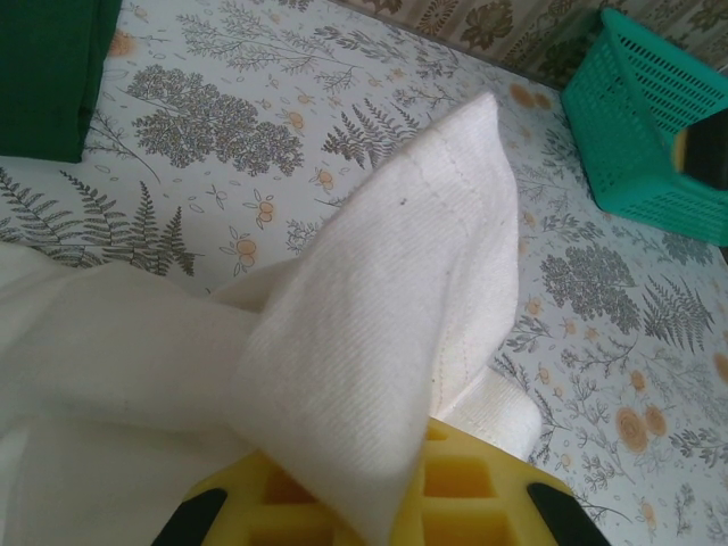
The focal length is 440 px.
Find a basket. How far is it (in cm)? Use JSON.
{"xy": [638, 90], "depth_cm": 47.1}
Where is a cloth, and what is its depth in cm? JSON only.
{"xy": [428, 238], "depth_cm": 6.2}
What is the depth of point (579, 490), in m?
0.34
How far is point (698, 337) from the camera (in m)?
0.52
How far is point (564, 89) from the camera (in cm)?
59.7
